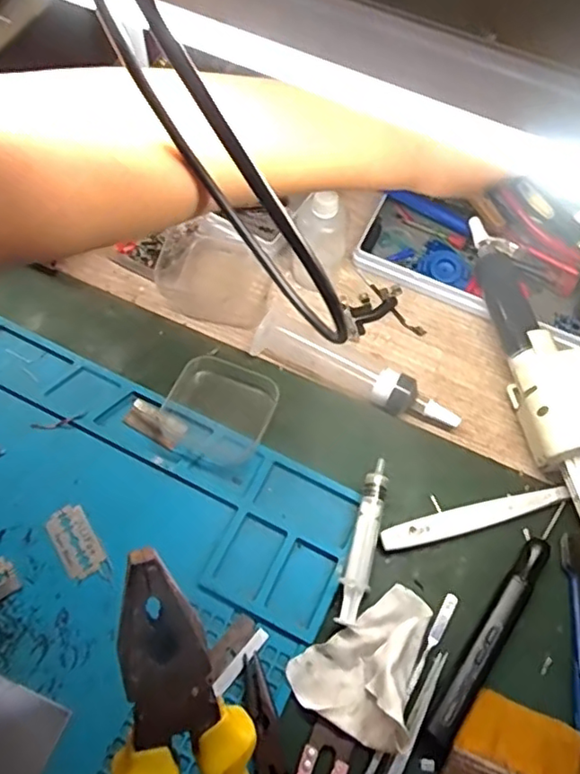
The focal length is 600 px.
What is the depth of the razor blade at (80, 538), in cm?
34.1
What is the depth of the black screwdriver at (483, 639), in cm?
32.6
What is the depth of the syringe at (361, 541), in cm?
33.8
